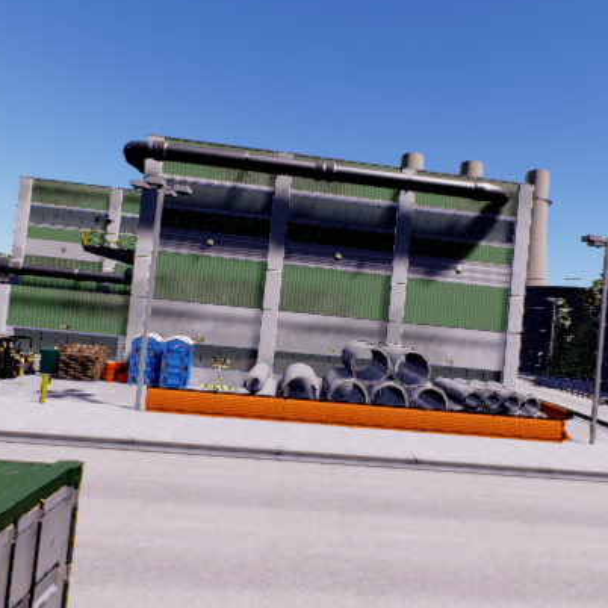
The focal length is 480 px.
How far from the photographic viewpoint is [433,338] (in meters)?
31.0

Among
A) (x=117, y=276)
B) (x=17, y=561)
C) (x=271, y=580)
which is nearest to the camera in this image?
(x=17, y=561)

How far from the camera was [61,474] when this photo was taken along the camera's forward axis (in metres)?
3.96

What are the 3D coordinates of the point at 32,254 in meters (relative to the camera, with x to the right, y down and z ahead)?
(-24.64, -4.51, 46.73)

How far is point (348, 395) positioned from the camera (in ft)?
96.8

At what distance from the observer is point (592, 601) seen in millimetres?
9050

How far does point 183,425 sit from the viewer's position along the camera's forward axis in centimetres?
1958

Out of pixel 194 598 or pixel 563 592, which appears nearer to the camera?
pixel 194 598

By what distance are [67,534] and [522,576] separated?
31.1ft

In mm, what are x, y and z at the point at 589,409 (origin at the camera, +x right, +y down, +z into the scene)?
(22047, 8104, 35524)

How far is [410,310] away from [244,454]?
17387 mm

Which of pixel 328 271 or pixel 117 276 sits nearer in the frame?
pixel 328 271

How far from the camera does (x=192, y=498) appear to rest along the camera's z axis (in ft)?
42.6

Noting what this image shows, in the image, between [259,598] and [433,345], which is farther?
[433,345]

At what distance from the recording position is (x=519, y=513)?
1337cm

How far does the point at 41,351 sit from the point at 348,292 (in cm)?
1837

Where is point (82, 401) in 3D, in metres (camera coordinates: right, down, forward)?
(-10.10, 4.50, 23.29)

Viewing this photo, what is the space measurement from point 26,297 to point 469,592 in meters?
29.9

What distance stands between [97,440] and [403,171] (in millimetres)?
23466

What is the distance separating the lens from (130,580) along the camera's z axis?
29.6 ft

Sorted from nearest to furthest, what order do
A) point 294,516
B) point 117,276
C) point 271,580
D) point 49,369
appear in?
point 271,580
point 294,516
point 49,369
point 117,276

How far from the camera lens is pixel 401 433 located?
834 inches

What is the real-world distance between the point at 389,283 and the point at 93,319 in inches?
729
